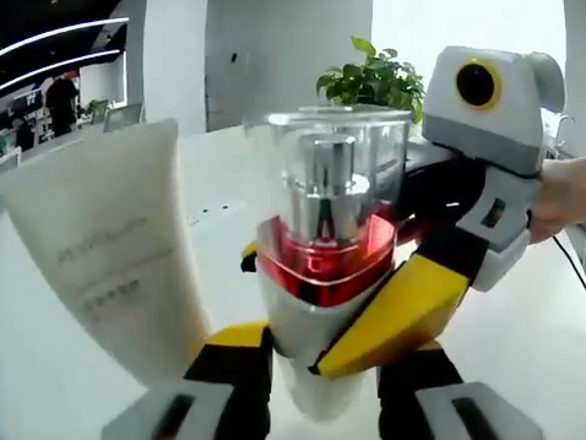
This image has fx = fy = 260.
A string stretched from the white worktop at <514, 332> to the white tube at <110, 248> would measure 0.316 m.
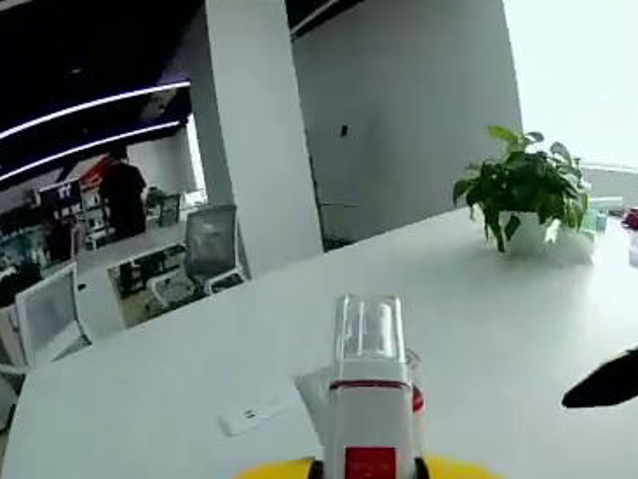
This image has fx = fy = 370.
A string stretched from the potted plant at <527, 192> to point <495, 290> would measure 0.288 m.
